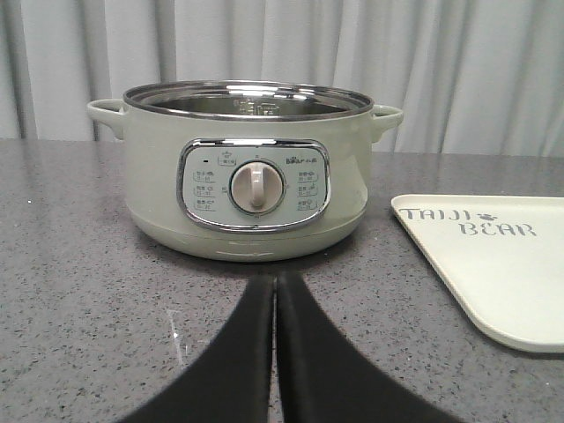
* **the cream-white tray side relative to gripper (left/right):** right
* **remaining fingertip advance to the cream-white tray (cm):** 26.5
